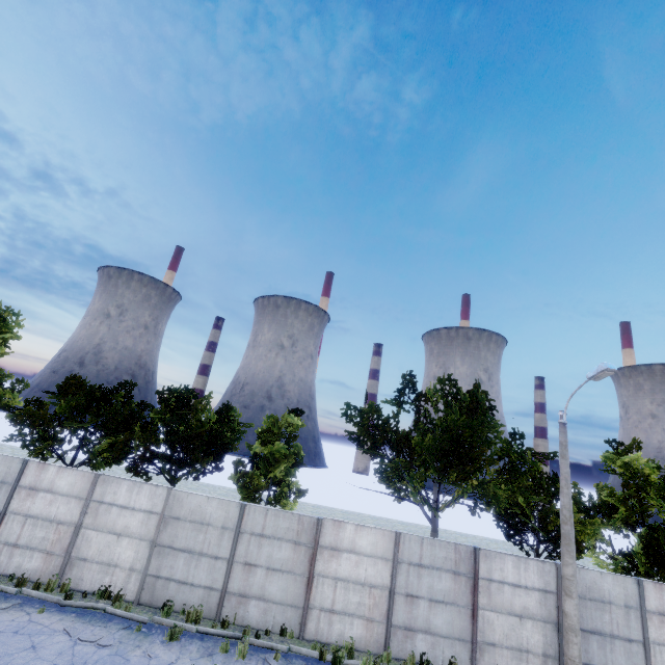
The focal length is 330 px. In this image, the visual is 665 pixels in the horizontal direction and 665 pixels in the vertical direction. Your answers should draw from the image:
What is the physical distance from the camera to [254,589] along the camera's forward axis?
38.2ft

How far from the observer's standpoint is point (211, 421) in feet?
60.6

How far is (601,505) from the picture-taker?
15016 millimetres

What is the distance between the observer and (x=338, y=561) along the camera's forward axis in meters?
12.0

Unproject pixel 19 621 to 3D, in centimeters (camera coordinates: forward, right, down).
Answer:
(959, -904, 835)

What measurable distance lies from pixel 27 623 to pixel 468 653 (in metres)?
13.6

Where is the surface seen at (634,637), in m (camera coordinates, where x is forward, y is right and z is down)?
(11.38, 10.33, 10.43)

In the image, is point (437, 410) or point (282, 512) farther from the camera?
point (437, 410)

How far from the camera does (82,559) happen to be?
1190 centimetres

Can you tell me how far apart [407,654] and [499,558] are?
176 inches

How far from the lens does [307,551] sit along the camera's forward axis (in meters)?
12.0

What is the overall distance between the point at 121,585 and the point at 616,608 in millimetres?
17377

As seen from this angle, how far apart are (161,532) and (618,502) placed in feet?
64.1

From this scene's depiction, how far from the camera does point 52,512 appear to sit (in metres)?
12.4

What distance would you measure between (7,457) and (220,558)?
9276mm

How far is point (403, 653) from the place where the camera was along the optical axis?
36.6 ft

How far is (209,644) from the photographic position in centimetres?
1012

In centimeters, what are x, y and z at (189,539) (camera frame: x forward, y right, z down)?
(1205, -518, 751)

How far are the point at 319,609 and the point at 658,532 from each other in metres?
14.1

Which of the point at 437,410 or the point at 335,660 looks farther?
the point at 437,410

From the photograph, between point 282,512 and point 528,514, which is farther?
point 528,514

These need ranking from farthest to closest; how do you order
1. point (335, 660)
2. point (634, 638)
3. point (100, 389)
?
point (100, 389) → point (634, 638) → point (335, 660)

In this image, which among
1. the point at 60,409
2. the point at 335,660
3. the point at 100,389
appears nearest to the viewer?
the point at 335,660
